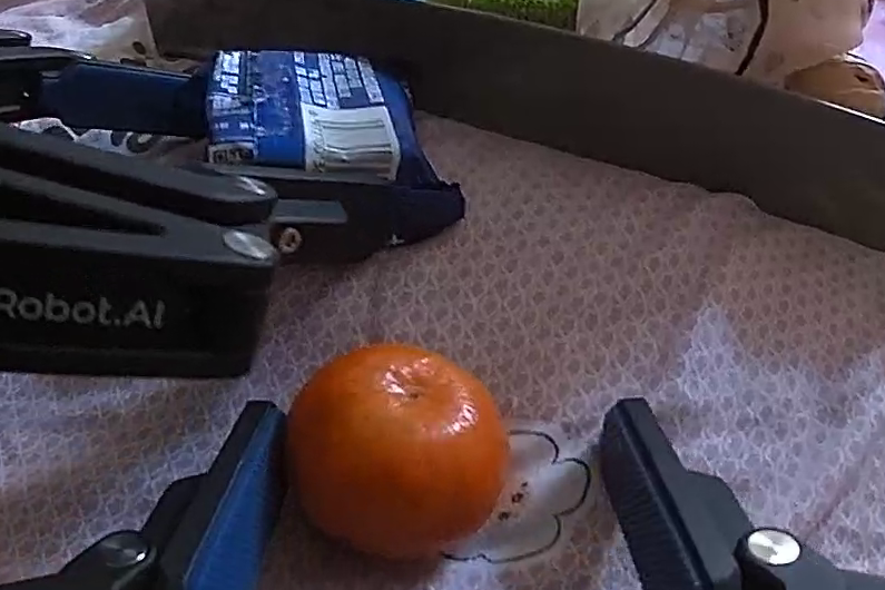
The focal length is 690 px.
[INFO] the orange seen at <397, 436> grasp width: 1.5in
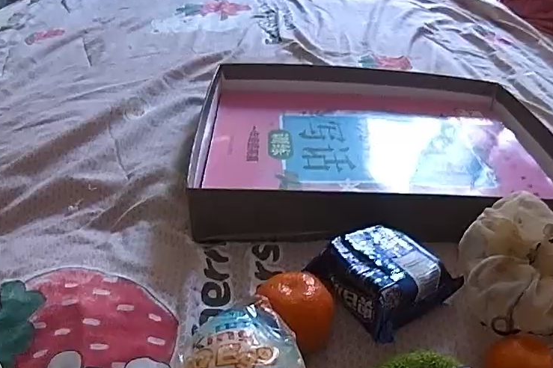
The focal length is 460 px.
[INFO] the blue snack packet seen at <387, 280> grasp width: 2.3in
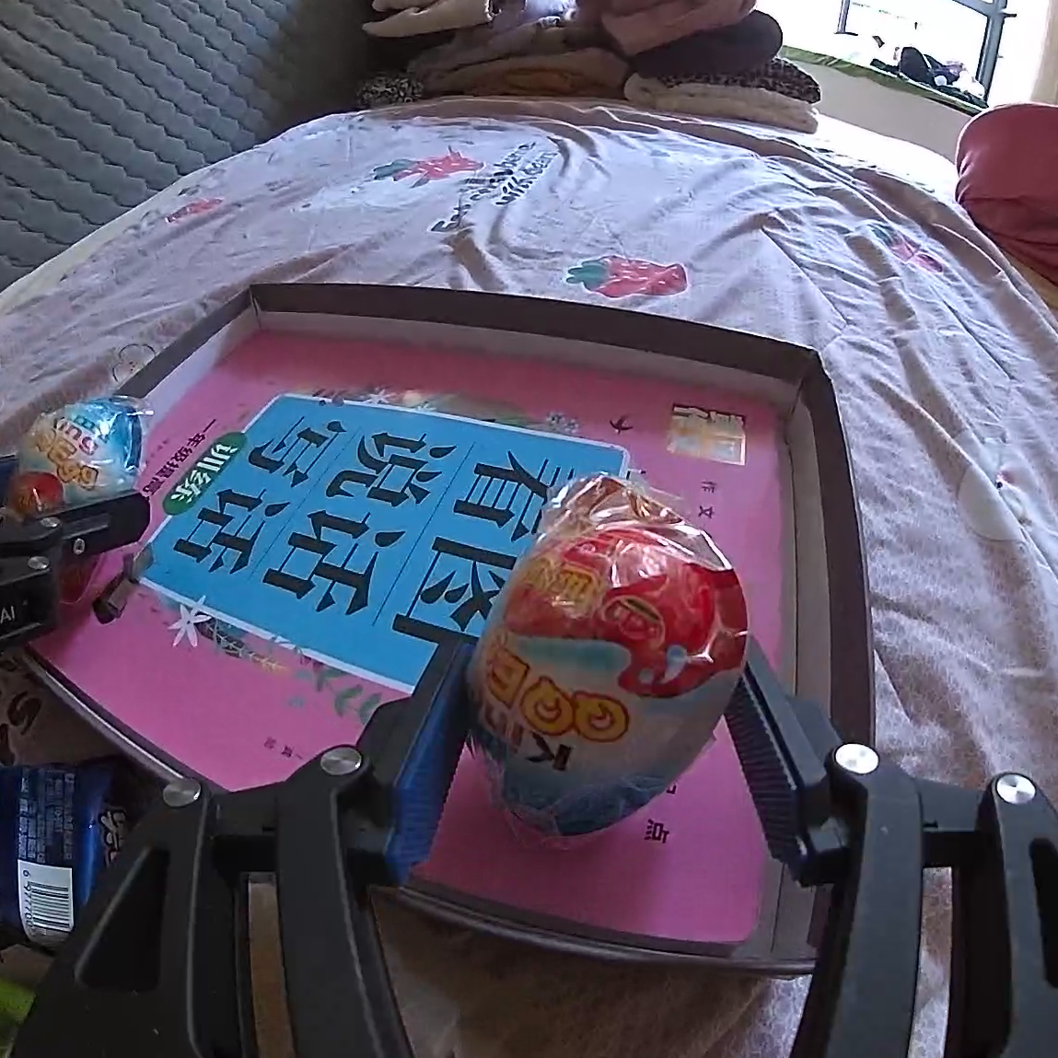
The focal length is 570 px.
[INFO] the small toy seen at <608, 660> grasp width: 1.8in
